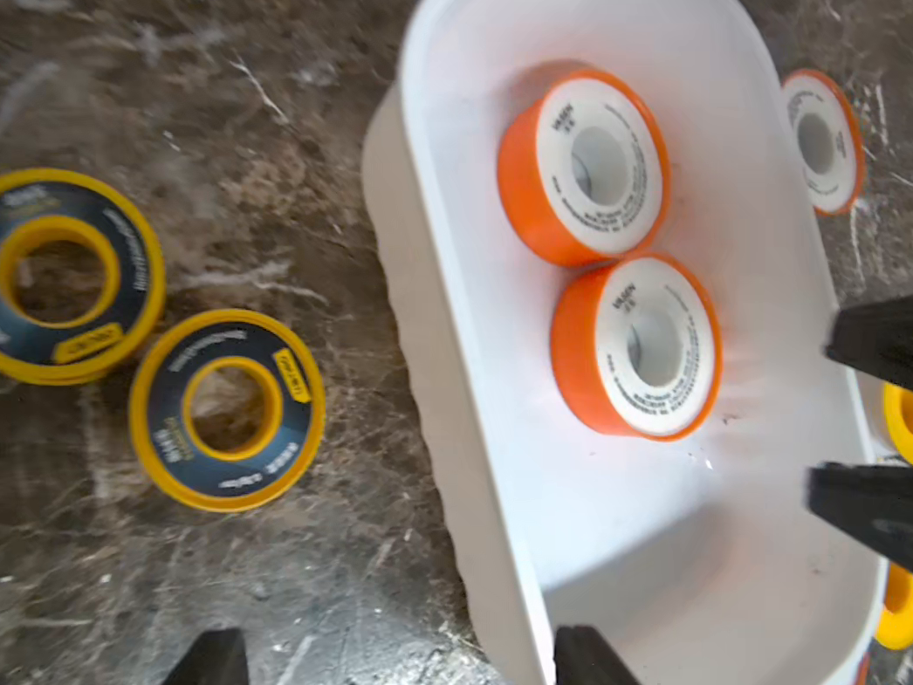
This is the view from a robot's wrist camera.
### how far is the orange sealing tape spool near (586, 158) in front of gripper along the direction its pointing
Looking down the gripper's axis, the fingertips are behind the orange sealing tape spool near (586, 158) by 17.8 cm.

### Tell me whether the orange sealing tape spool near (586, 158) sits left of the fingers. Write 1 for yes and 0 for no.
0

